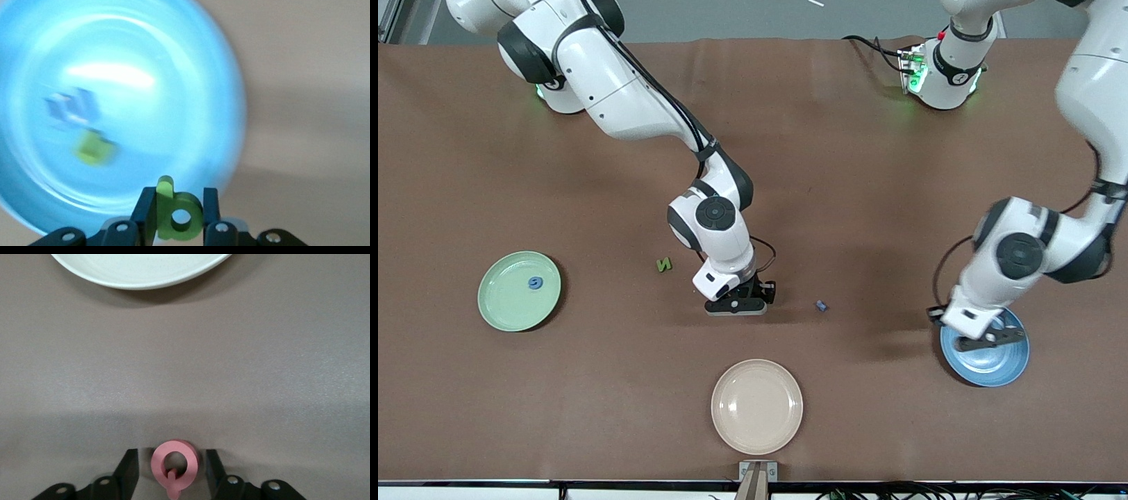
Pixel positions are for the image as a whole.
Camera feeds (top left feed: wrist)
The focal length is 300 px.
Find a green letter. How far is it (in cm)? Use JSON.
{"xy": [95, 148], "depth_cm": 22.3}
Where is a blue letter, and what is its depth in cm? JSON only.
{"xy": [68, 106], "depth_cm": 22.5}
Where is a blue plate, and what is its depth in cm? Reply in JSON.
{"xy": [195, 53], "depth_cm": 20.5}
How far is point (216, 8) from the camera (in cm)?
21.6
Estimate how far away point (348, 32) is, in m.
0.209
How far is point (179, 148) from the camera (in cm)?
21.7
